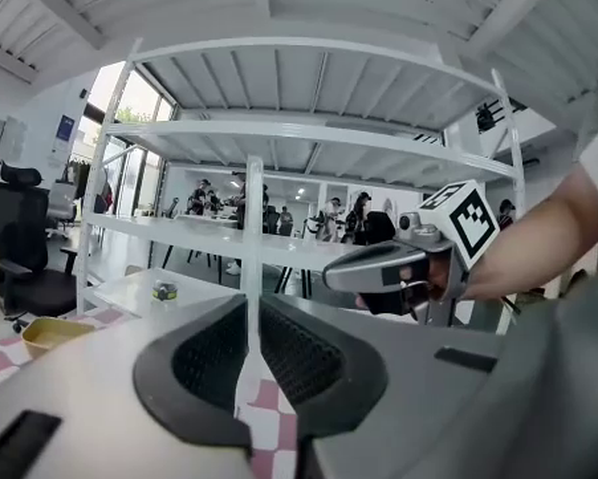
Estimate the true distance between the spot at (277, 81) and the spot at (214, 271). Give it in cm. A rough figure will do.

Approx. 239cm.

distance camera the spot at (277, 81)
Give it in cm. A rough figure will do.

Approx. 84cm.

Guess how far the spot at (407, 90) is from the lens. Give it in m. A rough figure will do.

Approx. 0.84m.

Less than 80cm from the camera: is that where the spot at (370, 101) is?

Nope.

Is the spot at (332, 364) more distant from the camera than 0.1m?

Nope.

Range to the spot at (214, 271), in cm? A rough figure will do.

Approx. 257cm.

